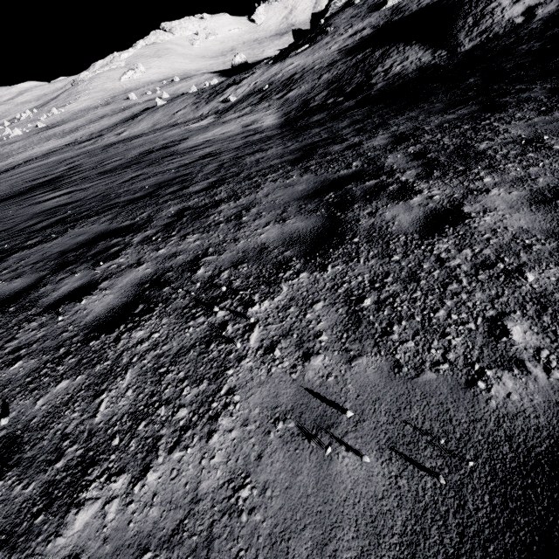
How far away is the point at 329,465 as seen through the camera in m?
1.29

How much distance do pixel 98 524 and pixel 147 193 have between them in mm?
7407

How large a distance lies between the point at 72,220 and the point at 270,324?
6.83m

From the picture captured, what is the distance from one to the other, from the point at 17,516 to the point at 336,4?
227ft

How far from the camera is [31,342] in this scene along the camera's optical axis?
268 centimetres

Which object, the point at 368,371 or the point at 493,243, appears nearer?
the point at 368,371

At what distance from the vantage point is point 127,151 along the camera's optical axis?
1961 centimetres

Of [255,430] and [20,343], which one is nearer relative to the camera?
[255,430]

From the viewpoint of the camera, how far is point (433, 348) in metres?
1.64

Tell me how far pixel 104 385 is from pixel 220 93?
4031 cm

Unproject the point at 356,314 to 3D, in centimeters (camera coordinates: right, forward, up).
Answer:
(56, 201, -25)

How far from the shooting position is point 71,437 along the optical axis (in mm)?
1722

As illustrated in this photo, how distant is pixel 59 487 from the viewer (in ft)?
4.87

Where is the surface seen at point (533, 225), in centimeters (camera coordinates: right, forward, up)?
(214, 236, 45)

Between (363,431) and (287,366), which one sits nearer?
(363,431)

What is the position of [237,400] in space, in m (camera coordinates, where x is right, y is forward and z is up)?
(-0.25, 1.67, -0.72)

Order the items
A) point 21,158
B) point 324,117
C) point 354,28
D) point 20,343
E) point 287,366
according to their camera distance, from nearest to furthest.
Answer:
1. point 287,366
2. point 20,343
3. point 324,117
4. point 354,28
5. point 21,158

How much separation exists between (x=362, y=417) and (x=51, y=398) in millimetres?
2163

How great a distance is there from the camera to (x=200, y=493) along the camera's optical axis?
131 cm

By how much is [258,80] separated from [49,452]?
38.3 m

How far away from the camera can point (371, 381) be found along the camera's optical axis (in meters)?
1.57

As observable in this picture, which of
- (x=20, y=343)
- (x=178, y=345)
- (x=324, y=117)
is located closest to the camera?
(x=178, y=345)

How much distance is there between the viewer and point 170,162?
1184cm
